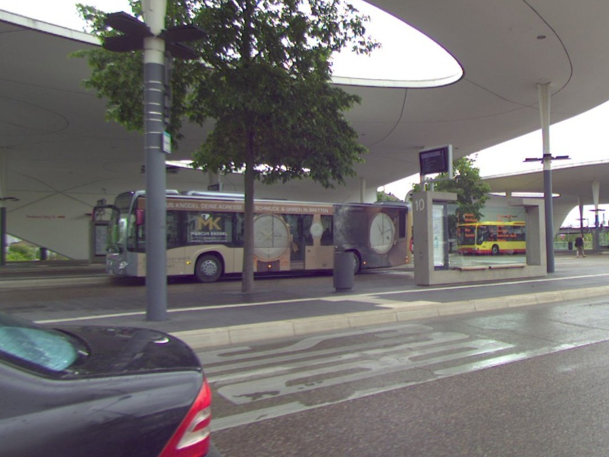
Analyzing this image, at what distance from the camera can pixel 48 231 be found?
148 feet

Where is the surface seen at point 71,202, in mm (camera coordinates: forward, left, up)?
(45710, 17410, 1879)

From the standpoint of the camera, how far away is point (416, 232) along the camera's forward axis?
49.9ft

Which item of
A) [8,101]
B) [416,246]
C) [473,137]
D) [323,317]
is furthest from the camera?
[473,137]

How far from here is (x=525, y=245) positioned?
1804 cm

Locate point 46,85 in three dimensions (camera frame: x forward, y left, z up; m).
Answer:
(22.10, 9.27, 5.02)

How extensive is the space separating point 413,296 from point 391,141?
72.4 ft

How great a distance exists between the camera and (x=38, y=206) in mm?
44634

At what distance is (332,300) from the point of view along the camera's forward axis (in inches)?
440

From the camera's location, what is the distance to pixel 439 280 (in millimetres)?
14923

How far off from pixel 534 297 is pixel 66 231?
135ft

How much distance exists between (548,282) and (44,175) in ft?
129

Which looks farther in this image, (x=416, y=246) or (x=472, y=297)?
(x=416, y=246)

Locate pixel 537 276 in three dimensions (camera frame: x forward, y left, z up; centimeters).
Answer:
(1677, -735, -148)

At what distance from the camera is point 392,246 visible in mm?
23668

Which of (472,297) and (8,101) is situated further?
(8,101)

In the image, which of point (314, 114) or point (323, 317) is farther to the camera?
point (314, 114)

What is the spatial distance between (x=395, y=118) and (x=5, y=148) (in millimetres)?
22180

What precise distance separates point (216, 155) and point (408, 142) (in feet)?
64.3

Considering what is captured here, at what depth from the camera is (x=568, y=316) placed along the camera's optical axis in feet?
30.6

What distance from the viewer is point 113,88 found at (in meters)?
13.2

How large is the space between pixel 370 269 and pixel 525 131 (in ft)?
44.5

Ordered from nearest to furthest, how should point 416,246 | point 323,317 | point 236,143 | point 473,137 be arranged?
point 323,317 < point 236,143 < point 416,246 < point 473,137
